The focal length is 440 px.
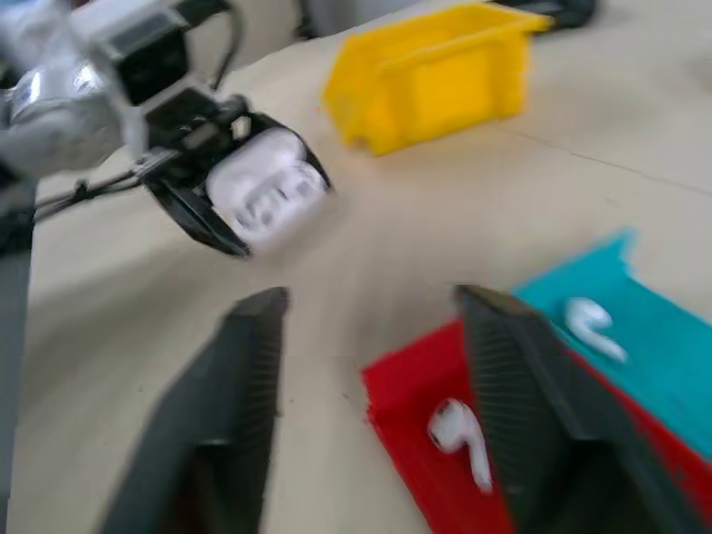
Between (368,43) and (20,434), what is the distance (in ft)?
1.381

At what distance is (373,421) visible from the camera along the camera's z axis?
19.5 centimetres

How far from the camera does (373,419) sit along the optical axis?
0.640 ft

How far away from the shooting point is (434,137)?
39.8 cm

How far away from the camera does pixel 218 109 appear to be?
25.4 cm

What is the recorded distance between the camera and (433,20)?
440 mm

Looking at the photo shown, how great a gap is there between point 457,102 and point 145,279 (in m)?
0.296

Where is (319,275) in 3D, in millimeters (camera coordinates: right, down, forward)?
(-19, 6, 288)

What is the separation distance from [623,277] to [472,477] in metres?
0.129

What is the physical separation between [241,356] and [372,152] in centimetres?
36.1

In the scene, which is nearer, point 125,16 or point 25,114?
point 125,16

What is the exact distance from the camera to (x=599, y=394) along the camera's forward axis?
0.063m

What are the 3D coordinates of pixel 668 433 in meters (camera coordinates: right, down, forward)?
(0.114, 0.060, 0.154)

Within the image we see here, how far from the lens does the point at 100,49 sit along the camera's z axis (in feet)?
0.661

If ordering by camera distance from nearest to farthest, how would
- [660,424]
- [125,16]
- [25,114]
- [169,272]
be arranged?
[660,424] → [125,16] → [25,114] → [169,272]

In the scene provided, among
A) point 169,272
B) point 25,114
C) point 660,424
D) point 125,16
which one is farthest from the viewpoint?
point 169,272

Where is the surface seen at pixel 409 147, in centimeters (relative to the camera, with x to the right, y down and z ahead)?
(5.6, -11.0, 40.4)

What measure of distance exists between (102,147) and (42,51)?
7.4cm

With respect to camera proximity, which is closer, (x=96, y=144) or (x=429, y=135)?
(x=96, y=144)

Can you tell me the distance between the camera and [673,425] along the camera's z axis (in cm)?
16.5

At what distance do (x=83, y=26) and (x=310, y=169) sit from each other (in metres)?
0.127

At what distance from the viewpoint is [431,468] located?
0.176 metres

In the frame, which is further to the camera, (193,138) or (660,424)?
(193,138)
